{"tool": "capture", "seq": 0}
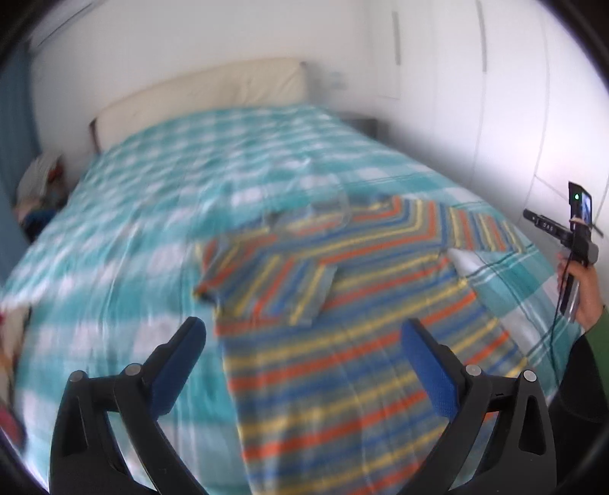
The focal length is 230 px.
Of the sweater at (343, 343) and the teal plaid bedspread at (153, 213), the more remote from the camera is the teal plaid bedspread.
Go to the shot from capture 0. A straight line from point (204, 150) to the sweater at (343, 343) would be 43 in long.
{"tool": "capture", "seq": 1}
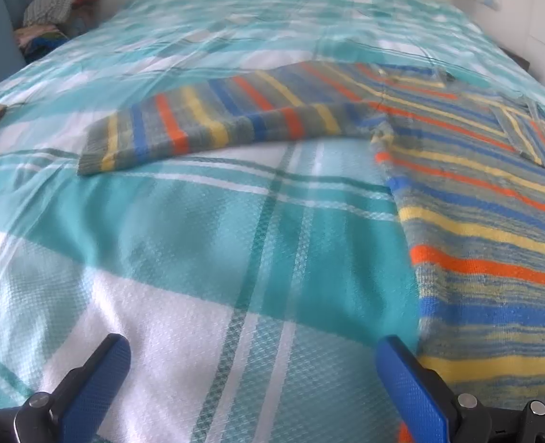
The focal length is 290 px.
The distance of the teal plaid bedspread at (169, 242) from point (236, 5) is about 41 in.
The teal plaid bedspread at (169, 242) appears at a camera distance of 6 in.
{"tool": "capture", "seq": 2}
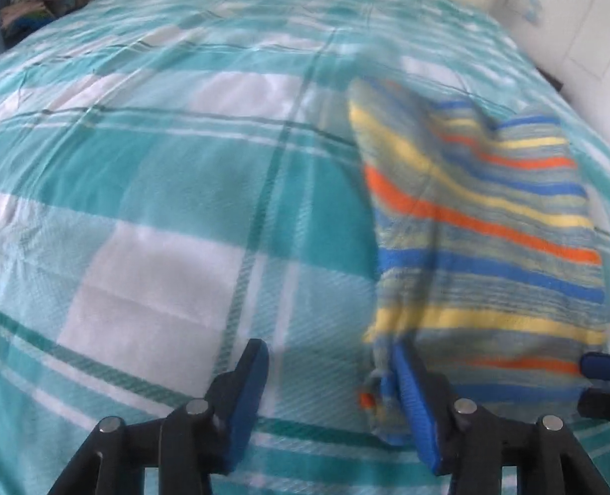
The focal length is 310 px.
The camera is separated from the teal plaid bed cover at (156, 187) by 6 in.
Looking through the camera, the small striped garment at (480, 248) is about 6 in away.
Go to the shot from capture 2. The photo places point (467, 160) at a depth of 7 in.
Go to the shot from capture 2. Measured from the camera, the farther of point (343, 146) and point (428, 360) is point (343, 146).
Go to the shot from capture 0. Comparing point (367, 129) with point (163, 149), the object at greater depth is point (367, 129).
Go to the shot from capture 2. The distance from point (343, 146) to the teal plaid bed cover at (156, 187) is 4 in.
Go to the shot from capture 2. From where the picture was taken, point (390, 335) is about 5 in away.
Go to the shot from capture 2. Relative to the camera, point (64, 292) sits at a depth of 4 in.
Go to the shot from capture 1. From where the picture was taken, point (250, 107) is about 9 in away.
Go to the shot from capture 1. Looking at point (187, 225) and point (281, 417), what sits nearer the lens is point (281, 417).
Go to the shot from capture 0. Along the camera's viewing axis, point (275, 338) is 10 in out.
